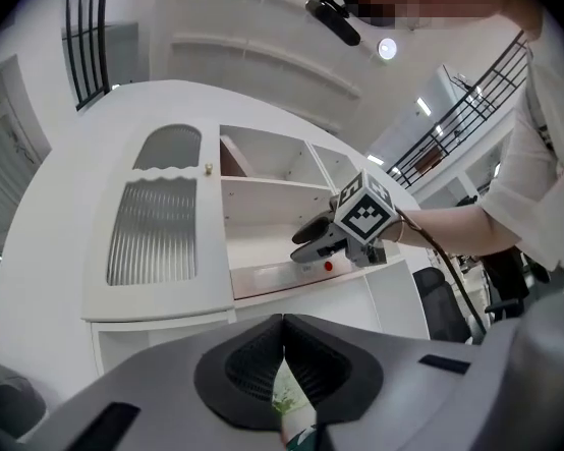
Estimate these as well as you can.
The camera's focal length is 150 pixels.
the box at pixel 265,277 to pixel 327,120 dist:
5.40 m
